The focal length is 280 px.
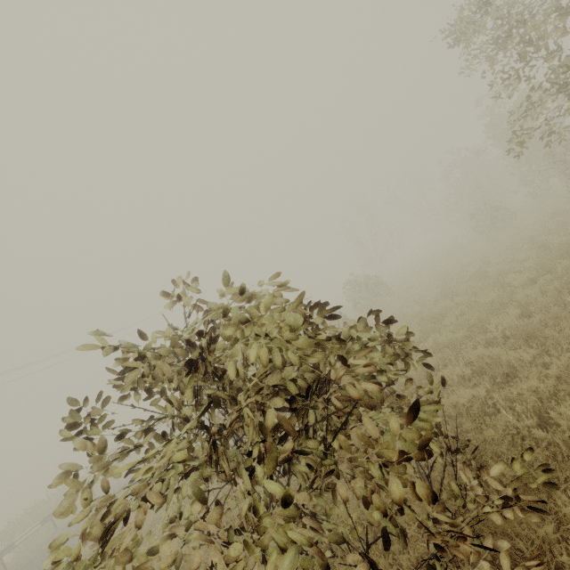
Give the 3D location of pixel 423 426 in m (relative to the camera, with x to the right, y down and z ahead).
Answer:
(0.82, 0.84, 1.69)

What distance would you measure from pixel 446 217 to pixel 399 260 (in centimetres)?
1976

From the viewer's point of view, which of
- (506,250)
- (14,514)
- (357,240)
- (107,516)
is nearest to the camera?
(107,516)

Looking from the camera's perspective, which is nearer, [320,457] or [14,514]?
[320,457]

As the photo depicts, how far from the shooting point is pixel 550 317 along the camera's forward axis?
527 cm

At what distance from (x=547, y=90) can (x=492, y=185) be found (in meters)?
22.5

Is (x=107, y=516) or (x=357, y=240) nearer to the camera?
(x=107, y=516)

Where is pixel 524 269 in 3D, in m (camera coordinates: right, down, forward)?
(7.66, -0.50, 9.13)

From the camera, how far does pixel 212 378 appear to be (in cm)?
238

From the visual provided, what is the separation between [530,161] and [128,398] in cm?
2429

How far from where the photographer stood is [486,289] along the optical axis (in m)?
9.11

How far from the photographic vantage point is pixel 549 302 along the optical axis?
590 centimetres

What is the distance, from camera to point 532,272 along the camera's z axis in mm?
7855

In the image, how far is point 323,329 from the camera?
2561mm

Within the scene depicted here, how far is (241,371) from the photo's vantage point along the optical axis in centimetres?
208

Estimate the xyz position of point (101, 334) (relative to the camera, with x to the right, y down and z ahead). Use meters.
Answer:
(-1.43, 0.38, 2.21)

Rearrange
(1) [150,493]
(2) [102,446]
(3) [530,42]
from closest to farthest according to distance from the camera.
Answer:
(1) [150,493], (2) [102,446], (3) [530,42]

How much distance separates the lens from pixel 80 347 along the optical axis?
2.10 m

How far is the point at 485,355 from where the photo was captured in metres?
5.16

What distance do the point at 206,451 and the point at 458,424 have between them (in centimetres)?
407

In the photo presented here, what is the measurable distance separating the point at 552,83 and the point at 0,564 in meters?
28.3

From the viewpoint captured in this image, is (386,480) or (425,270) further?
(425,270)
